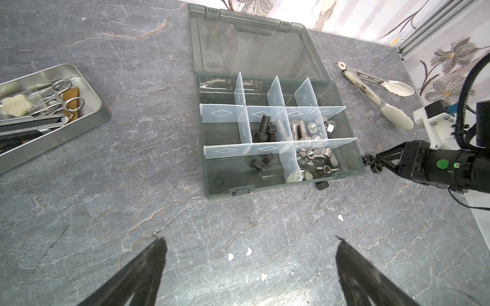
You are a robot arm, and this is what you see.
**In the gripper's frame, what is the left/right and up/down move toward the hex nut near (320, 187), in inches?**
5.4 inches to the right, then 4.5 inches down

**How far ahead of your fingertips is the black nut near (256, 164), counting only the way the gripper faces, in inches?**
7.5 inches

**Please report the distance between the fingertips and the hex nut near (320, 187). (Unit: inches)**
10.5 inches

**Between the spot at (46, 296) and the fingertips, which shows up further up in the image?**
the fingertips

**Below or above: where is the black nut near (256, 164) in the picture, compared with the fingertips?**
above

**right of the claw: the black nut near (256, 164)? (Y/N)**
Y

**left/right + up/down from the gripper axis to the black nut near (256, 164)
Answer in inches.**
0.5 inches to the right, then 2.4 inches down

